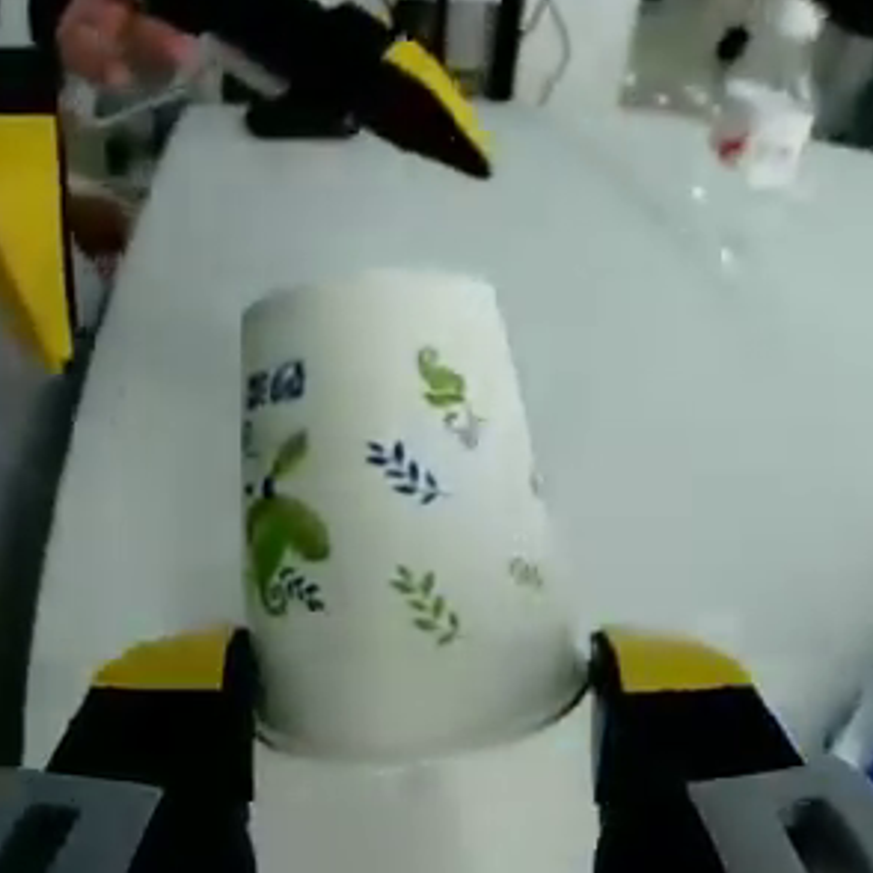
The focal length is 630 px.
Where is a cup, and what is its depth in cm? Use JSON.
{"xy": [411, 619], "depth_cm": 9.0}
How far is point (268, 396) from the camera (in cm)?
10.9
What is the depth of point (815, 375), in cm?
29.7
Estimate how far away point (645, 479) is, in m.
0.240
